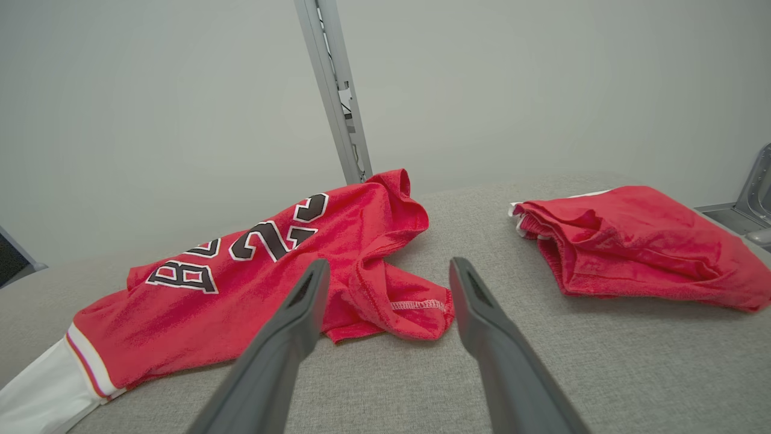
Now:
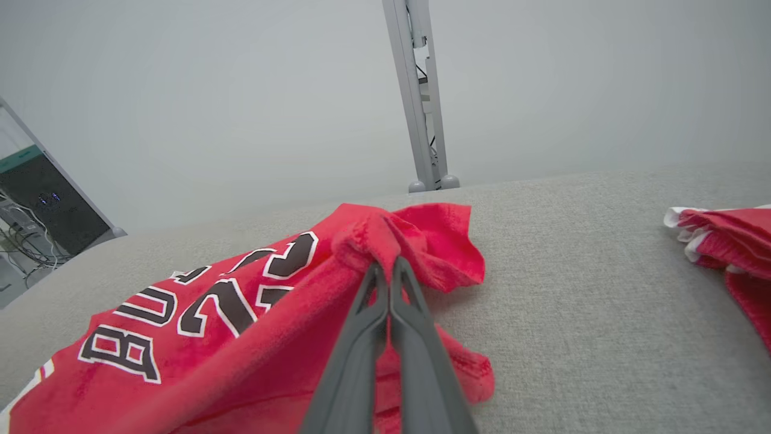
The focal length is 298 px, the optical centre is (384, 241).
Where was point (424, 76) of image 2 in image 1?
[349, 112]
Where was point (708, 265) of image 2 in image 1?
[530, 238]
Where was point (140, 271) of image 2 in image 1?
[85, 290]
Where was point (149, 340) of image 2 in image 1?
moved
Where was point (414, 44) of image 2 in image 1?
[338, 87]
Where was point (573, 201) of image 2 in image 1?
[456, 205]
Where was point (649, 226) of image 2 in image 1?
[502, 218]
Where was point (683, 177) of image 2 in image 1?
[533, 185]
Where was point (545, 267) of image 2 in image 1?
[429, 249]
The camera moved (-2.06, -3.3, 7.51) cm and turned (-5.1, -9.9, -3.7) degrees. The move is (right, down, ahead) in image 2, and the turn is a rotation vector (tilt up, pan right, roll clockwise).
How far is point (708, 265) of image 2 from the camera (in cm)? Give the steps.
Same point in image 1: (530, 238)
Lens distortion: too large to triangulate
Depth ≈ 18.4 cm
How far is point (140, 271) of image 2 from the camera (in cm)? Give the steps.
Same point in image 1: (85, 290)
Lens distortion: too large to triangulate
Depth ≈ 36.5 cm
